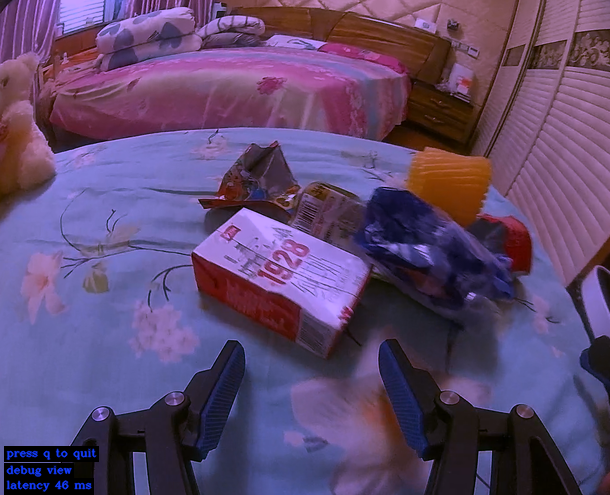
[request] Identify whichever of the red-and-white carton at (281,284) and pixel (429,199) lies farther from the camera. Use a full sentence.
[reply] Of the red-and-white carton at (281,284) and pixel (429,199), the camera is farther from pixel (429,199).
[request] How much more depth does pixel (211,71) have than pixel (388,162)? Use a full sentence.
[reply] Subtracting the depth of pixel (388,162) from that of pixel (211,71) gives 315 millimeters.
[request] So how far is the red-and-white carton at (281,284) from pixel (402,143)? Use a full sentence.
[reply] The red-and-white carton at (281,284) and pixel (402,143) are 1798 millimeters apart.
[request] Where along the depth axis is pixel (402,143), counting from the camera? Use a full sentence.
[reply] From the viewpoint of this photo, pixel (402,143) is 1654 millimeters away.
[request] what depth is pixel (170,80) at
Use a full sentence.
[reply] The range from the camera to pixel (170,80) is 655 millimeters.
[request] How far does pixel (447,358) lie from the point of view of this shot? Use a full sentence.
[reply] The depth of pixel (447,358) is 143 millimeters.
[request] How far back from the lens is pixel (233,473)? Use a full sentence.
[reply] The camera depth at pixel (233,473) is 89 millimeters.
